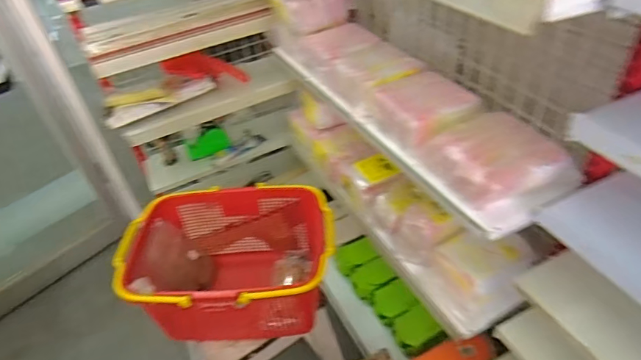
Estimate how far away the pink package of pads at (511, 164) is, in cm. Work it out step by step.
Endpoints: (424, 161), (574, 161)
Physical span ≈ 26.3 cm
Span in pixels = 574 - 424 = 150 px
Focal length ≈ 430 px
Distance from the camera = focal length · physical span / span in pixels = 430 · 26.3 / 150 = 75.4 cm
